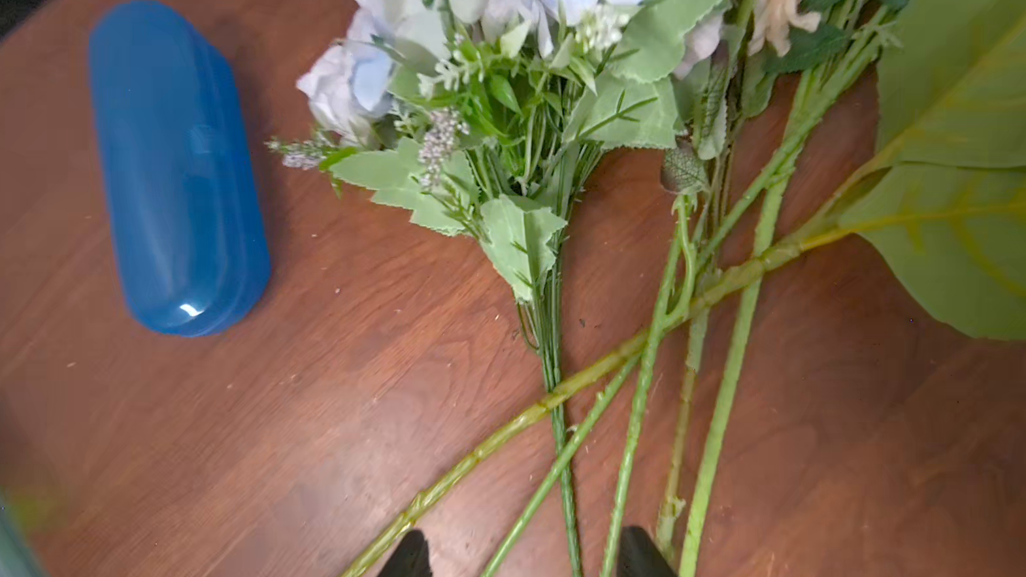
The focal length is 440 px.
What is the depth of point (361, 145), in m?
0.20
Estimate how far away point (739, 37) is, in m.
0.17
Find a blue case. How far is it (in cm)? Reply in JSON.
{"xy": [177, 164], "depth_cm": 20.9}
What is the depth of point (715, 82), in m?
0.17
